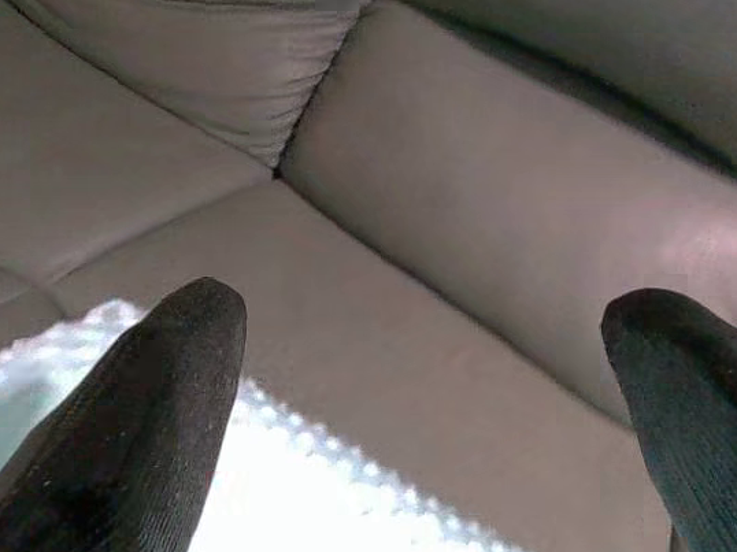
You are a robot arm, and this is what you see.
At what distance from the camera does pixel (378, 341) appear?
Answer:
Roughly 0.556 metres
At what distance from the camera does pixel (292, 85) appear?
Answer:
Roughly 0.694 metres
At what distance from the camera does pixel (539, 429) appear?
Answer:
Roughly 0.542 metres
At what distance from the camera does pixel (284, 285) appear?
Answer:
Roughly 0.574 metres
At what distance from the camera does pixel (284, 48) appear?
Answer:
Roughly 0.679 metres
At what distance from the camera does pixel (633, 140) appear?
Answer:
Roughly 0.557 metres
